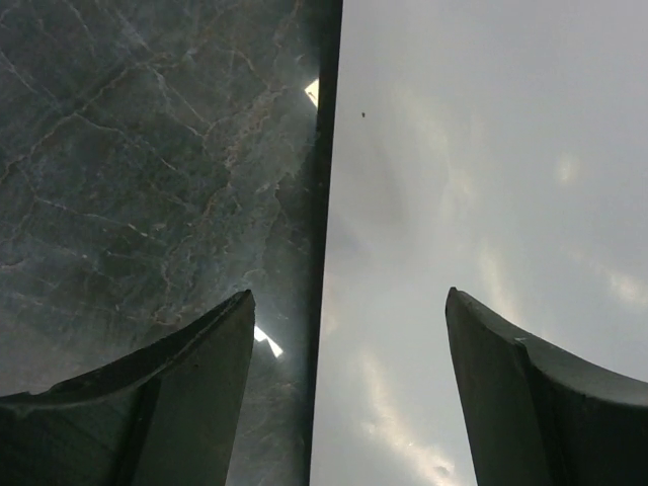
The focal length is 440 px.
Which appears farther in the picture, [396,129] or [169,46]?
[396,129]

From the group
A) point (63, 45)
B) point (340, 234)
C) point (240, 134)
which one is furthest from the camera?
point (340, 234)

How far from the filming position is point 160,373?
0.08 metres

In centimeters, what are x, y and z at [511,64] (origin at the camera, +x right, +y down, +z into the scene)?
(8.2, -7.8, 18.6)

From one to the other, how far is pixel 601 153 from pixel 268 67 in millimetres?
177

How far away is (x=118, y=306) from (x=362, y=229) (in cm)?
10.0

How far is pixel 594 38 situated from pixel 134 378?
23.0cm

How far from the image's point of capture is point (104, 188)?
0.505 ft

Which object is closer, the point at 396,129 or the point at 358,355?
the point at 396,129

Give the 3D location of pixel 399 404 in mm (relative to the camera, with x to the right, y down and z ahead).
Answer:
(41, 87, 233)

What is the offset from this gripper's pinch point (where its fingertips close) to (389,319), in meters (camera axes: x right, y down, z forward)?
(0.023, 0.018, 0.062)

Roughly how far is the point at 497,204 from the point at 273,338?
124mm

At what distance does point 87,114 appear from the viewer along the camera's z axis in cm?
14.5

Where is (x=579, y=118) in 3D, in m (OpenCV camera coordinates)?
(0.126, -0.061, 0.207)

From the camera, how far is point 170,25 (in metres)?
0.14

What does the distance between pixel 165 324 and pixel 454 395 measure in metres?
0.16

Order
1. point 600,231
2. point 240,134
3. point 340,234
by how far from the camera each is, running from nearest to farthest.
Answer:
point 240,134
point 340,234
point 600,231

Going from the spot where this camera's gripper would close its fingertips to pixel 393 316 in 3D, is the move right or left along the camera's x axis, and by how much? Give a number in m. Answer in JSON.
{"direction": "right", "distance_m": 0.025}

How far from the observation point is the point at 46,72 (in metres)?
0.14

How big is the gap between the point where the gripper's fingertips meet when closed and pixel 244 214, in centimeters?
5.5

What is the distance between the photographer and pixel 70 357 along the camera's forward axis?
0.555ft

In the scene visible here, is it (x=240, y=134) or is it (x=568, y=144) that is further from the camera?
(x=568, y=144)

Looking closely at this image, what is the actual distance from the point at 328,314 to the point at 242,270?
45 mm

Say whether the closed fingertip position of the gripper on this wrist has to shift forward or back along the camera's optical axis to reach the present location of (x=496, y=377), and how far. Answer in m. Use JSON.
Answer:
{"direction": "back", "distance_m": 0.054}

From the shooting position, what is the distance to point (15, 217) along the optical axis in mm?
149

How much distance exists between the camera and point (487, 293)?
0.742 feet

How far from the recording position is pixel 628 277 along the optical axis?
25.8 cm
